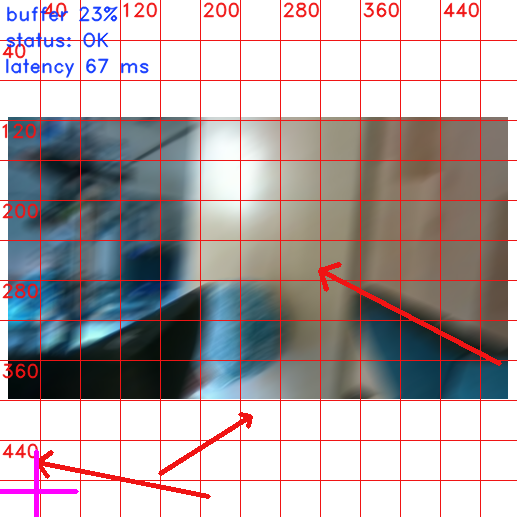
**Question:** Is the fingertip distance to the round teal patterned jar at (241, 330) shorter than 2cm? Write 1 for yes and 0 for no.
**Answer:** 0

